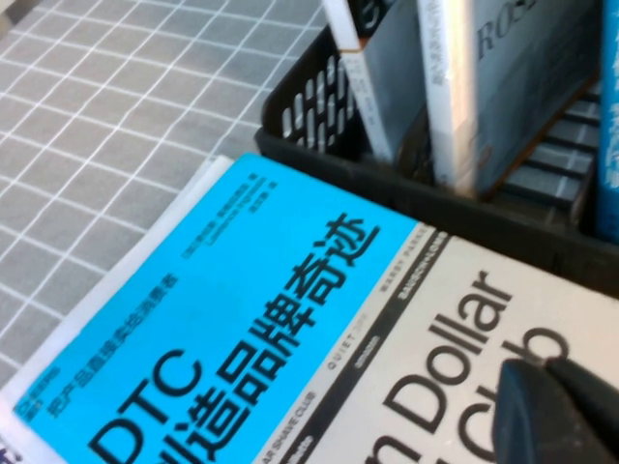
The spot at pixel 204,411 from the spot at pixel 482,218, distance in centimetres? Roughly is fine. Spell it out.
Fifteen centimetres.
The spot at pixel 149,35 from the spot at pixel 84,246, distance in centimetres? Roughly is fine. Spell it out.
Twenty-four centimetres.
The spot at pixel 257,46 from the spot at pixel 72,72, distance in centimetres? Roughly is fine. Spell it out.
Seventeen centimetres.
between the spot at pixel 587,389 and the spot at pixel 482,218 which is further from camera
The spot at pixel 482,218.
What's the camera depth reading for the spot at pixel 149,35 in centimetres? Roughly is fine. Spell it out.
Fifty-five centimetres.
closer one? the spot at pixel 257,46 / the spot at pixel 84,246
The spot at pixel 84,246.
